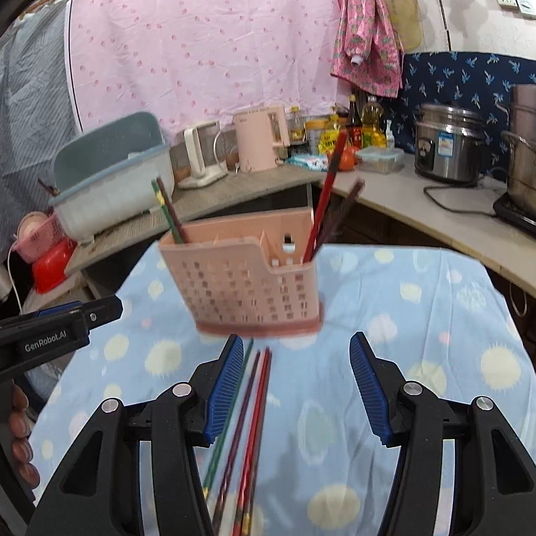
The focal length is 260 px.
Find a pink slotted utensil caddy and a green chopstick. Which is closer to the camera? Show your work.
Pink slotted utensil caddy: pixel (243, 280), depth ~ 27.9 cm
Green chopstick: pixel (212, 466), depth ~ 19.4 cm
Compare the depths: 19.4 < 27.9
Answer: green chopstick
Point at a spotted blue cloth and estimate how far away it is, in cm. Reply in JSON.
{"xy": [430, 311], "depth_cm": 31.6}
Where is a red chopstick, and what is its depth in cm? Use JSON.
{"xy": [325, 196], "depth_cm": 22.1}
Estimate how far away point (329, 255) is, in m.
0.43
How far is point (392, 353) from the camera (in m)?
0.28
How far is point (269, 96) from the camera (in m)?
0.86
